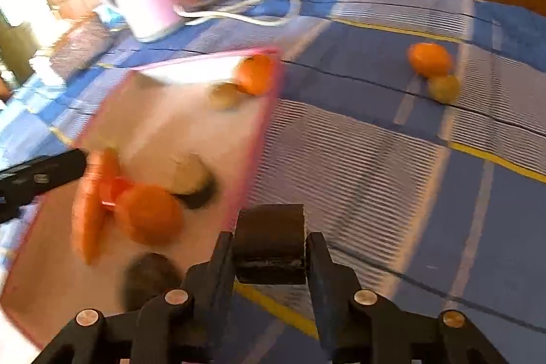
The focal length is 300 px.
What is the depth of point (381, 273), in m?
0.145
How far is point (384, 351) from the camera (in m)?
0.055
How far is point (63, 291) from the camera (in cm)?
17.6
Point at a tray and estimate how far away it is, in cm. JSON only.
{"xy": [259, 132], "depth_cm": 21.0}
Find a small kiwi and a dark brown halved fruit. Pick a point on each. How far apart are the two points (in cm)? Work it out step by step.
Small kiwi: pixel (444, 87), depth ≈ 20.6 cm
Dark brown halved fruit: pixel (272, 235), depth ≈ 11.4 cm
Difference across the image ≈ 16.5 cm
Depth difference = 20.6 - 11.4 = 9.2 cm
Distance = √(difference across the image² + depth difference²) = √(16.5² + 9.2²) = 18.9 cm
